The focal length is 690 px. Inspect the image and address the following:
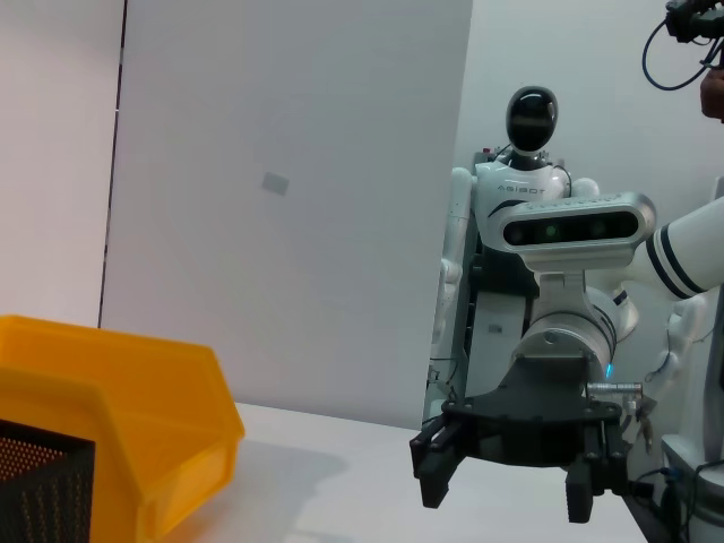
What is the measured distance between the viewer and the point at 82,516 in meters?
0.325

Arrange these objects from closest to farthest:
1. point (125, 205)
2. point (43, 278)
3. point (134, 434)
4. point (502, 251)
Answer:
point (134, 434) < point (43, 278) < point (125, 205) < point (502, 251)

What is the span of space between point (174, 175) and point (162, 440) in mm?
388

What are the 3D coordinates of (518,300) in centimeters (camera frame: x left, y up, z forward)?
(-58.3, -9.1, 245.4)

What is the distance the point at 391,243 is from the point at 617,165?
198.8 cm

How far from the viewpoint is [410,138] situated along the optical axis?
2.553 feet

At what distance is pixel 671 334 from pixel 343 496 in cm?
197.7

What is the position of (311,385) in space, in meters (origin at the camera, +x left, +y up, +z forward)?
(0.050, -0.130, 0.806)

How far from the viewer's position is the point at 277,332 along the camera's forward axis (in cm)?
80.8

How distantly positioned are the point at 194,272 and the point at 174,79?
226 millimetres

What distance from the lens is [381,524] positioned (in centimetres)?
53.0

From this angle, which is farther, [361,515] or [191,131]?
[191,131]

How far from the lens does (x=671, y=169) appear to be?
249.7 cm

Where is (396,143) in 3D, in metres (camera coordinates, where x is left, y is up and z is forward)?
(-0.048, 0.149, 0.780)

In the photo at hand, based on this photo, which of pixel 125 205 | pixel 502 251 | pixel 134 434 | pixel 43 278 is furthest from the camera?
pixel 502 251

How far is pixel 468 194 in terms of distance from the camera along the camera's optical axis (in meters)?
2.306

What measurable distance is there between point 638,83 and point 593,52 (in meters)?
0.193

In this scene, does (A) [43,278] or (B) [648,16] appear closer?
(A) [43,278]

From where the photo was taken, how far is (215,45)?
2.636ft

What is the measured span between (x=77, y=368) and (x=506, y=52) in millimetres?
2288

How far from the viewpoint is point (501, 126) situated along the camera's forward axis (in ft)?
8.398

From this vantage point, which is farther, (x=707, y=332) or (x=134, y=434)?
(x=707, y=332)

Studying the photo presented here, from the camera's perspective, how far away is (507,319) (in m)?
2.473
